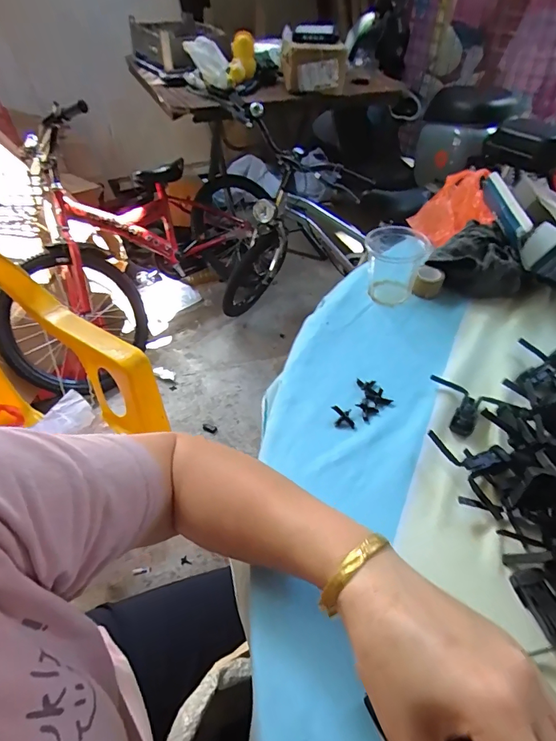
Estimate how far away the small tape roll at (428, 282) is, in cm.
52.2
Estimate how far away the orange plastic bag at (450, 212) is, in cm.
62.5
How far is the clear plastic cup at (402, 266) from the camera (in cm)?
51.2
